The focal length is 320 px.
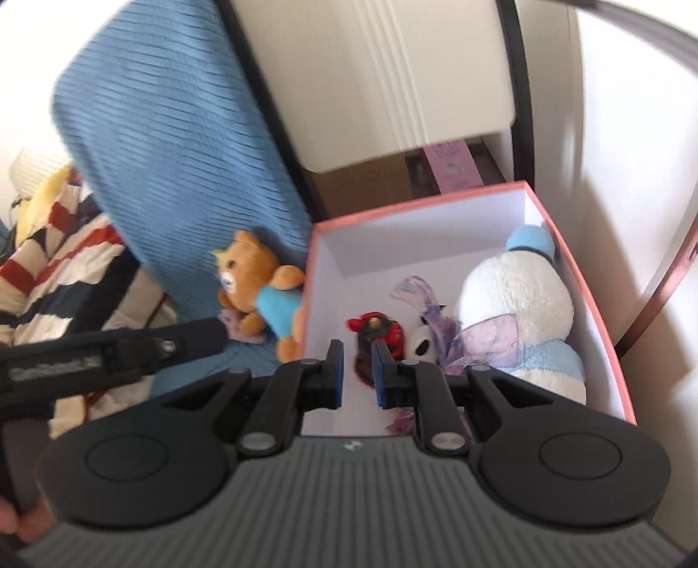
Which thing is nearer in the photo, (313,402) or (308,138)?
(313,402)

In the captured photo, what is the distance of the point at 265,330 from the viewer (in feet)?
1.607

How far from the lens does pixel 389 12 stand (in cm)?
25.5

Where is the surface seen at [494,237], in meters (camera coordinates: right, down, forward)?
(0.197, -0.064, 0.424)

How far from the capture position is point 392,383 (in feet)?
0.304

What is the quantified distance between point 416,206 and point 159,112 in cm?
35.9

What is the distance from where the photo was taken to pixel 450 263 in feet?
1.455

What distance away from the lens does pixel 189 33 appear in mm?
236

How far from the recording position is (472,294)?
12.02 inches

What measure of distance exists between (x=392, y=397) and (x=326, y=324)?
31.3 cm

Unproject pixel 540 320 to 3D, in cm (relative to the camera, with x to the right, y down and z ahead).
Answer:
(16.9, 3.5, 26.0)

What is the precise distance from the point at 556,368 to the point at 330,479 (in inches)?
10.20

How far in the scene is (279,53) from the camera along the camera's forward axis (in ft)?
0.957

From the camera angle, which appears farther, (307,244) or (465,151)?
(465,151)

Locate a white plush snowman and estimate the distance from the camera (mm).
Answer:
[519, 302], 270 mm

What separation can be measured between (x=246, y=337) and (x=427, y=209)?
1.089 ft

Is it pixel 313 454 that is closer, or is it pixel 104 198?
pixel 313 454

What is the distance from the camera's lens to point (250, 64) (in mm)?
295
